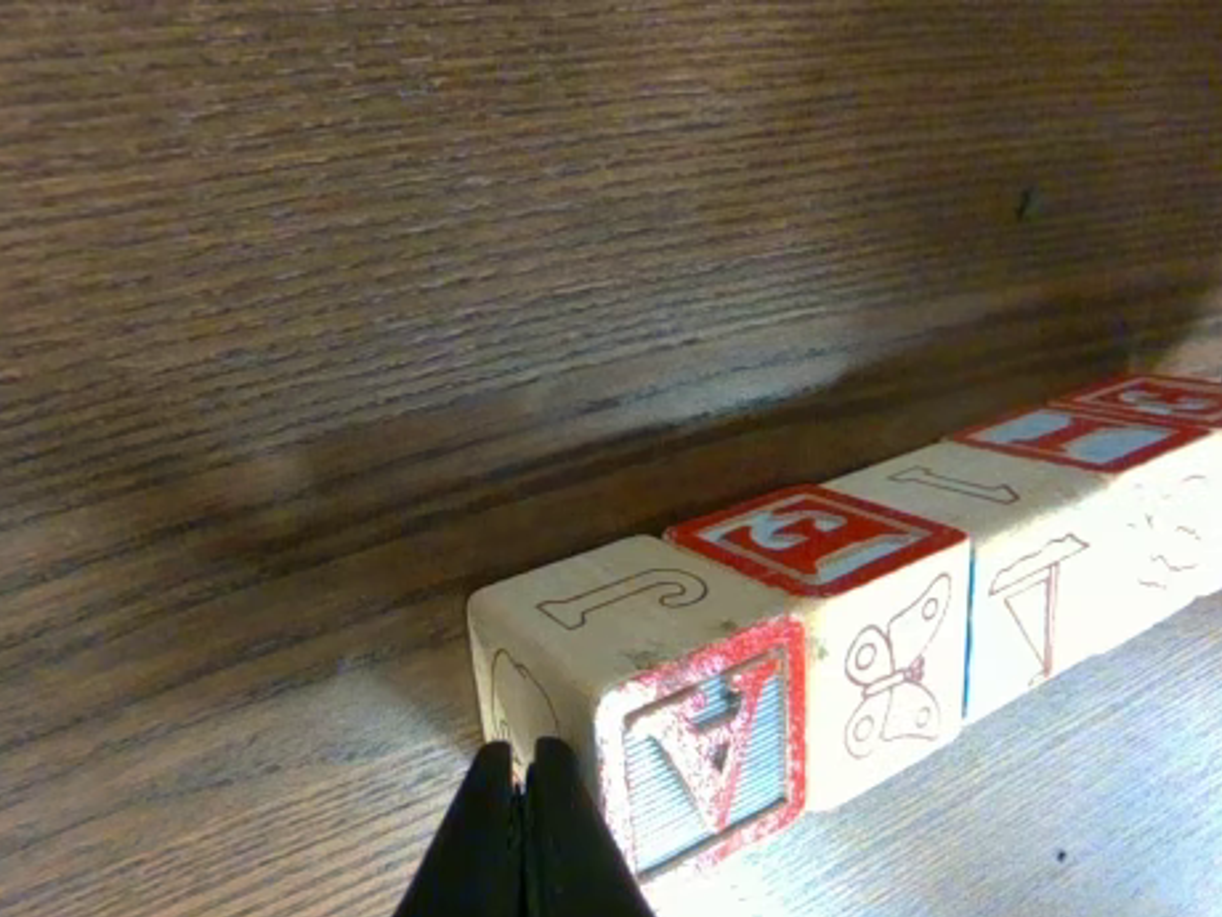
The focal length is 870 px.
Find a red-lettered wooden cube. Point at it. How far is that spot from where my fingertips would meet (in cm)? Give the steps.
Where the fingertips would meet: pixel (523, 785), depth ≈ 9.5 cm
Red-lettered wooden cube: pixel (862, 562), depth ≈ 10.9 cm
Ahead = object depth - fingertip depth = 10.9 - 9.5 = 1.4 cm
Right of the fingertips ≈ 4.3 cm
Down from the fingertips ≈ -2.3 cm
Distance = sqrt(ahead^2 + right^2 + down^2) = sqrt(1.4^2 + 4.3^2 + (-2.3)^2) = 5.1 cm
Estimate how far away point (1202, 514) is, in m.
0.140
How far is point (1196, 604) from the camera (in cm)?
21.3
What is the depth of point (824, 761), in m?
0.106
